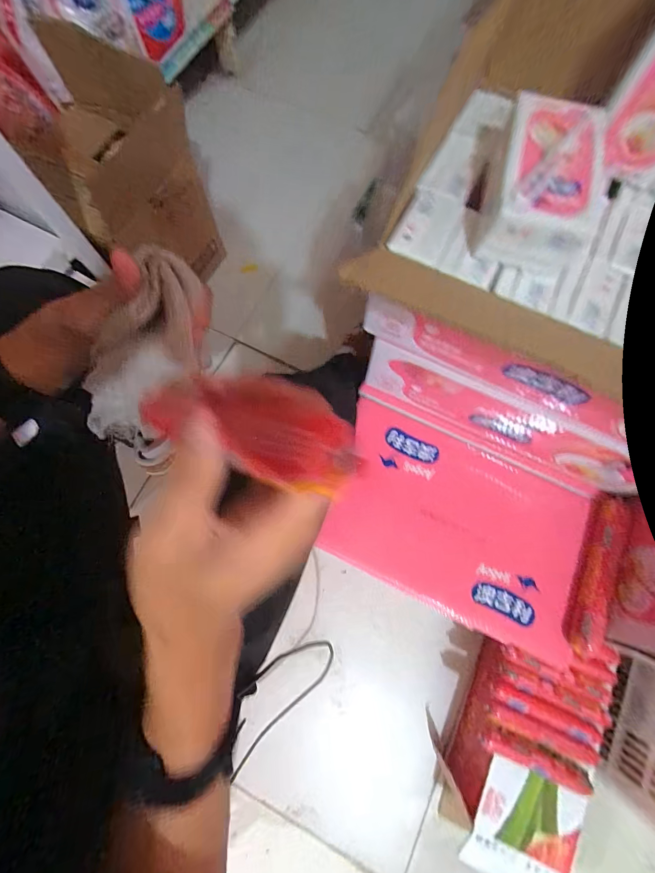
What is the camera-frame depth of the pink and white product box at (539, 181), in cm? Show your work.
Edges: (566, 100), (531, 267)
Physical size across the view ~ 12.2 cm
Size in the image = sqrt((566 - 531)**2 + (267 - 100)**2) = 171 px
Focal length ~ 350 px
Depth = focal length * physical size / size in the image = 350 * 12.2 / 171 = 25.0 cm
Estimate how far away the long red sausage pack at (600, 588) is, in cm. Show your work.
Edges: (606, 495), (588, 658)
Physical size across the view ~ 19.0 cm
Size in the image = sqrt((606 - 588)**2 + (658 - 495)**2) = 164 px
Depth = focal length * physical size / size in the image = 350 * 19.0 / 164 = 40.5 cm
